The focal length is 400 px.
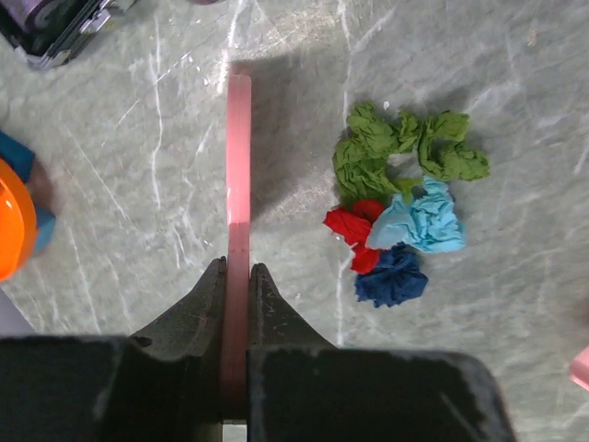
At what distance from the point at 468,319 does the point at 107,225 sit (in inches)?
11.40

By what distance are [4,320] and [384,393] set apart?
0.50 meters

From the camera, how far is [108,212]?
1.017 ft

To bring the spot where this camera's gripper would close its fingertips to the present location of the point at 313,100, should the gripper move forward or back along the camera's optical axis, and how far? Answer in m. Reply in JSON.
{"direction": "forward", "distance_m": 0.095}

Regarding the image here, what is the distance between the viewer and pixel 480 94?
227 mm

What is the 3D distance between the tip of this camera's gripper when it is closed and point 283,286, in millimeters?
169

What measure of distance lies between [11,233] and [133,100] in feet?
0.48

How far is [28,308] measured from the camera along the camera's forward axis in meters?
0.39

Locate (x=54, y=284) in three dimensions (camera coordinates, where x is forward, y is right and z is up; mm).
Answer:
(362, -232, -62)

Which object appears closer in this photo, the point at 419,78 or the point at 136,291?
the point at 419,78

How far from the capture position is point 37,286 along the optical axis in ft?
1.21

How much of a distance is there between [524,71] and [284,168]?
0.468 ft

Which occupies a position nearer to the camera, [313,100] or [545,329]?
[313,100]

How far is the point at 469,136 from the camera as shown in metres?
0.24

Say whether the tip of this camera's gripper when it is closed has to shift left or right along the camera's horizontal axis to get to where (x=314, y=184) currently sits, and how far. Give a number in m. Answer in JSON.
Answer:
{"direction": "right", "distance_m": 0.032}

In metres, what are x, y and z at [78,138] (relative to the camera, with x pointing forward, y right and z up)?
(0.282, -0.161, 0.061)

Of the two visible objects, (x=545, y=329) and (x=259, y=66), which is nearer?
(x=259, y=66)

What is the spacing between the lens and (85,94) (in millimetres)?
265

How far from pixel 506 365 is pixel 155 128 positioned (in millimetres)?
311

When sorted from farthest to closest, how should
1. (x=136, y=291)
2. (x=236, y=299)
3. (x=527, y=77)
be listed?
(x=136, y=291) → (x=527, y=77) → (x=236, y=299)

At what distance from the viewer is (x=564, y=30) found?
0.21m

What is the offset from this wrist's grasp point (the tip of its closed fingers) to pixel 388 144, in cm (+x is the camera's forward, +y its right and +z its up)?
(8.4, 7.3, 6.2)

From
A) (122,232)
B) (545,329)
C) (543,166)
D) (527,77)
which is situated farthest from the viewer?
(122,232)

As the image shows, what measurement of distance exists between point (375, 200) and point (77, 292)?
29.0 centimetres

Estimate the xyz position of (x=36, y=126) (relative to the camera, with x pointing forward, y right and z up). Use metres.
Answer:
(0.283, -0.196, 0.072)

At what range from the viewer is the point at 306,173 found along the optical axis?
0.27 m

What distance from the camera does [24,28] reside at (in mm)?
208
